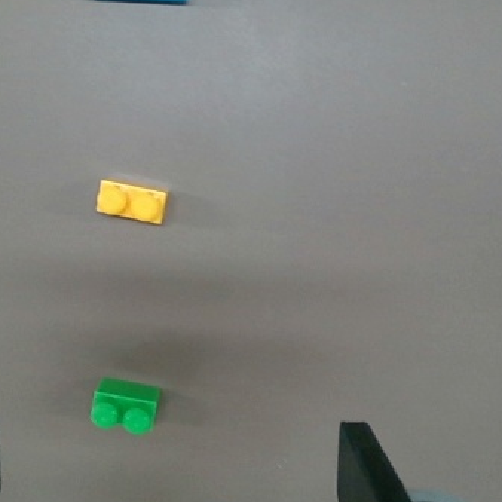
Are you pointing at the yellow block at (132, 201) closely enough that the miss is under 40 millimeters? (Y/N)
N
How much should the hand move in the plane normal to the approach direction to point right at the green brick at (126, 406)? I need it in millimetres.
left: 71 millimeters, then down: 161 millimeters
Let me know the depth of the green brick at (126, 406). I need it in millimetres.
568 millimeters
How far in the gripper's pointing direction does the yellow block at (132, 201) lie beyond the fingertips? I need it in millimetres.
379 millimeters
